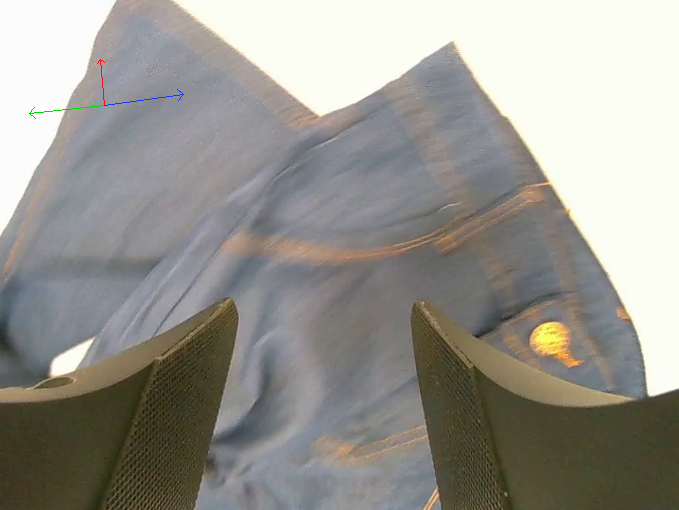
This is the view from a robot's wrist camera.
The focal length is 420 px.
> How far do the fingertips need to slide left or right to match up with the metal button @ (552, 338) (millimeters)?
Right: 147 millimetres.
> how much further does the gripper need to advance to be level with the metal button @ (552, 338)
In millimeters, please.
53 millimetres.
